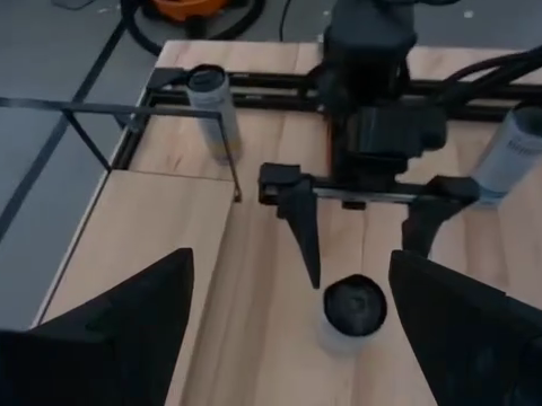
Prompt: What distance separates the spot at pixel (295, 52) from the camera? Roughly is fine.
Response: About 72 centimeters from the camera.

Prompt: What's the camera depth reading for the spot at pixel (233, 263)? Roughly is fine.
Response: 51 centimeters from the camera.

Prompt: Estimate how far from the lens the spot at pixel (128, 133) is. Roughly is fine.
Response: Roughly 63 centimeters.

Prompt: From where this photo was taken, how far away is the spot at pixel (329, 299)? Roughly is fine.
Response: Roughly 32 centimeters.

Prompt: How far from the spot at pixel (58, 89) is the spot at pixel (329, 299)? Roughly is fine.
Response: Close to 232 centimeters.

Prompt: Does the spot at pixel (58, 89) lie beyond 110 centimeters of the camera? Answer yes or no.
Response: Yes.

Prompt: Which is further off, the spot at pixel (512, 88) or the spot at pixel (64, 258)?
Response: That's the spot at pixel (512, 88).

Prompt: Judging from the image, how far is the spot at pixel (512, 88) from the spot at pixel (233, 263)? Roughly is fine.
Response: It's about 54 centimeters.

